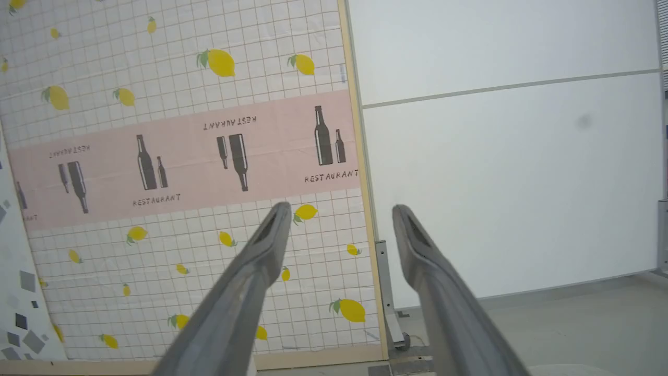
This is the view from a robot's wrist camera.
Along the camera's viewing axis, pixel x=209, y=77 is 74.9 cm out.
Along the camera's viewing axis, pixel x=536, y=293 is 91.9 cm out.
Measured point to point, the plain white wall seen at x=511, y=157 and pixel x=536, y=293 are 51.5 cm apart.
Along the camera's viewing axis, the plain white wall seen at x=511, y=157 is 86.9 cm out.
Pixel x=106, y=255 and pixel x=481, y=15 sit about 146.7 cm from each other.
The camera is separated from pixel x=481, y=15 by 80.8 cm.
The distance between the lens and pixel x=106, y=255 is 83.6 cm.
